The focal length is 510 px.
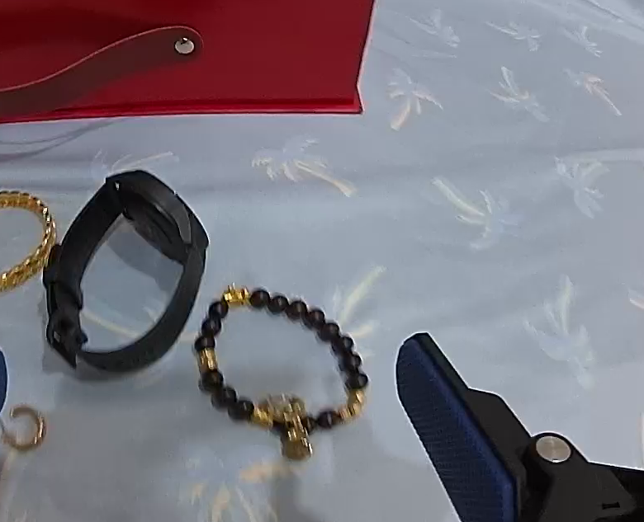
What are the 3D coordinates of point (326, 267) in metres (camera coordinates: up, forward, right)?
(-0.003, 0.225, 0.002)

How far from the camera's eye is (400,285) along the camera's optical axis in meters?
0.224

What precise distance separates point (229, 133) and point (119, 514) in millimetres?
197

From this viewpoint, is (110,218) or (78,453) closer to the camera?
(78,453)

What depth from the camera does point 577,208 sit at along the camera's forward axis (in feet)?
0.880

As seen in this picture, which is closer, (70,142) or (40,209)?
(40,209)

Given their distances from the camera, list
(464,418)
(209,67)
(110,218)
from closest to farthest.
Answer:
(464,418)
(110,218)
(209,67)

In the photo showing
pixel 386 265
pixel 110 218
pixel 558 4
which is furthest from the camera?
pixel 558 4

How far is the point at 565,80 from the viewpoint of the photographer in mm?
347

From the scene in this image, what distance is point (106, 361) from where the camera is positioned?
17.3 cm

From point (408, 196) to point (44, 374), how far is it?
0.612ft

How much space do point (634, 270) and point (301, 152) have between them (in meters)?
0.198

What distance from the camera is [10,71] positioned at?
22.5 centimetres

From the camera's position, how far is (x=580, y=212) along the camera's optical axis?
0.873 ft

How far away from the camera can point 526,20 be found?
39.1cm

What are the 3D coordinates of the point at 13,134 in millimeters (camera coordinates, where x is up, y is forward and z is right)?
(72, 250, -176)

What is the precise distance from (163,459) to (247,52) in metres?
0.195

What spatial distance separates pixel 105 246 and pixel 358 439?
13.6cm

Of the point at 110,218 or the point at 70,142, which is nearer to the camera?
the point at 110,218

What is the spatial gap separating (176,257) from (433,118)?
0.582 ft

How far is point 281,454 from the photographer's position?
0.577 feet

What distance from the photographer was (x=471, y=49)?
35.1 centimetres

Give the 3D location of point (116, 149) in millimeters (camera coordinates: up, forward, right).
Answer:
(59, 251, -108)
